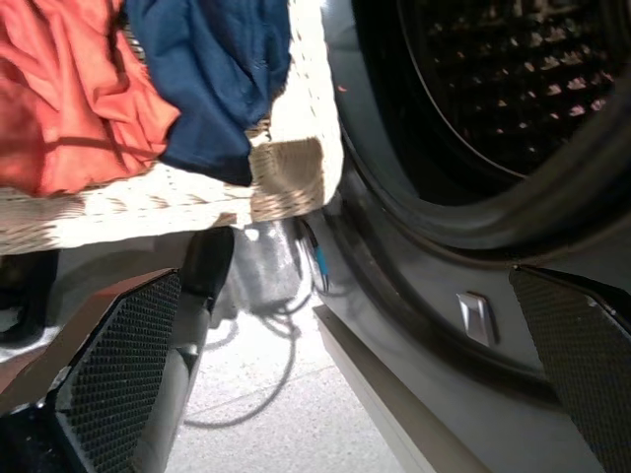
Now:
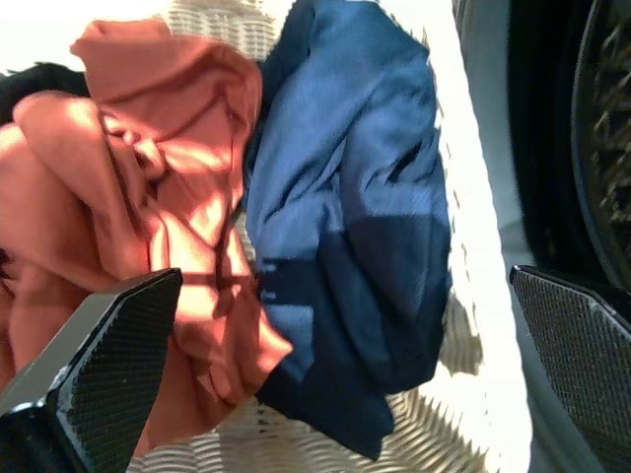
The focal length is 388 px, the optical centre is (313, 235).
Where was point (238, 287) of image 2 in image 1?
[131, 70]
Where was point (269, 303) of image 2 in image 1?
[157, 80]
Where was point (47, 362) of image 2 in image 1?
on the gripper
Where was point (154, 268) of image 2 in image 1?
[60, 48]
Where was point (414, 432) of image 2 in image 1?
[277, 171]
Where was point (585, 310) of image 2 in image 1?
on the gripper
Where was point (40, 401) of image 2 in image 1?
on the gripper
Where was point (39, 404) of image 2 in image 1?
on the gripper
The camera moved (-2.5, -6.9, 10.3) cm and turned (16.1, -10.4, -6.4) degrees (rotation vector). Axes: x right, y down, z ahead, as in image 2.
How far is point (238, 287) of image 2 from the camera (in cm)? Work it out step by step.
Match in image 1: (131, 70)
Lens distortion: small
With the camera's turn undone = (131, 70) rotated by (-16.1, 10.4, 6.4) degrees = (232, 181)
Disparity in y = 181 - 287 = -106 px
Pixels from centre = 181 - 235 = -54 px
Depth = (focal length · move down - pixels from centre · move ahead) / disparity = (388 · (-6.9) - (-54) · 10.3) / (-106) = (-2677.2 - (-556.2)) / (-106) = -2121 / (-106) = 20.0 cm
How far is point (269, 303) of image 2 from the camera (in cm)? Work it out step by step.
Match in image 1: (157, 80)
Lens distortion: small
With the camera's turn undone = (157, 80) rotated by (-16.1, 10.4, 6.4) degrees = (252, 190)
Disparity in y = 190 - 303 = -113 px
Pixels from centre = 190 - 235 = -45 px
Depth = (focal length · move down - pixels from centre · move ahead) / disparity = (388 · (-6.9) - (-45) · 10.3) / (-113) = (-2677.2 - (-463.5)) / (-113) = -2213.7 / (-113) = 19.6 cm
